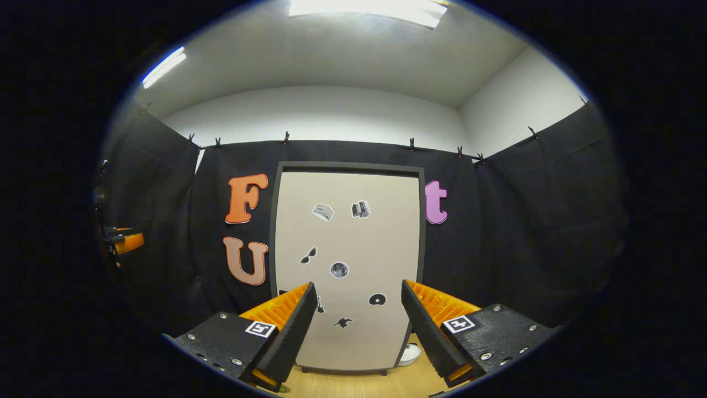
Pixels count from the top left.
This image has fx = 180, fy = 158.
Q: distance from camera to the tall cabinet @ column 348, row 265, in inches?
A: 16.6 in
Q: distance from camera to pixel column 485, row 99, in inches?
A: 49.2 in
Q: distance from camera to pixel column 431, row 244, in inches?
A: 39.0 in
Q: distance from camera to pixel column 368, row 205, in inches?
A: 18.0 in
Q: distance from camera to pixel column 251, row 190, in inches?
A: 37.1 in
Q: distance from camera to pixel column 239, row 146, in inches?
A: 39.4 in
